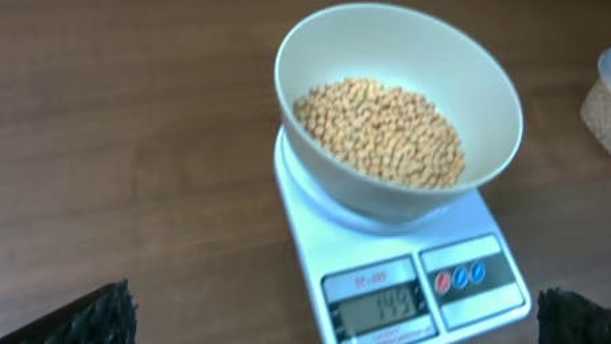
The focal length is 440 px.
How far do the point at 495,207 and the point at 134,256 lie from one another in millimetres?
281

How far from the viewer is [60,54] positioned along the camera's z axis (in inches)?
15.56

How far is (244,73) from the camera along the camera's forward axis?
1.352 feet

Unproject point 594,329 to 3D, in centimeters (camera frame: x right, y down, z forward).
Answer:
(5.3, 2.9, 7.6)

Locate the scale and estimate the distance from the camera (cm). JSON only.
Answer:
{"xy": [461, 308], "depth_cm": 29.0}

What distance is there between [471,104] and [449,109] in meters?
0.021

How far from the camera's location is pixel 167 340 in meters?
0.274

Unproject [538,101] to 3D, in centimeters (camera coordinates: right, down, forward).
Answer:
(25.1, -7.5, 44.6)

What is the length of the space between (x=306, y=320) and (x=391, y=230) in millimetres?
81

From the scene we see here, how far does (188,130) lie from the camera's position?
36.6 centimetres

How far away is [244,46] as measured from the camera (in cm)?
43.3

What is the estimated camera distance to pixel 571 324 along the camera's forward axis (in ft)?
0.276

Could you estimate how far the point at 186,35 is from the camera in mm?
430

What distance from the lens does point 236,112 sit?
15.05 inches

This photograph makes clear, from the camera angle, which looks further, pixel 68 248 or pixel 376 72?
pixel 376 72

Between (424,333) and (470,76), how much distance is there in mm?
190

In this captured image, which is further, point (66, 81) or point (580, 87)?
point (580, 87)

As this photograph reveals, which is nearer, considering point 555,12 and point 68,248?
point 68,248
